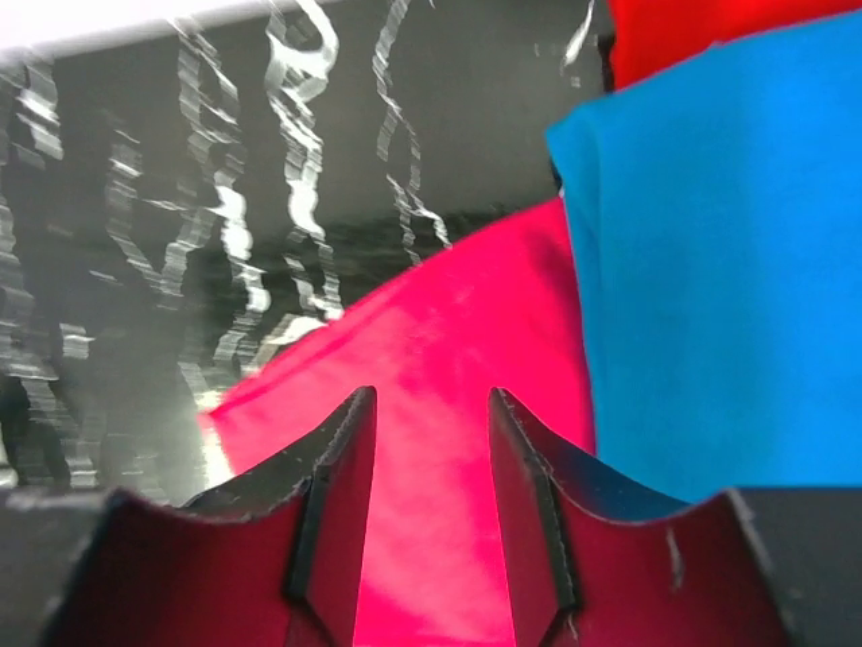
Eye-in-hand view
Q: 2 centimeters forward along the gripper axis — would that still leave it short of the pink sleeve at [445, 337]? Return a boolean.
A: true
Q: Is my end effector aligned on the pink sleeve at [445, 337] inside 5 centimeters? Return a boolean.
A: true
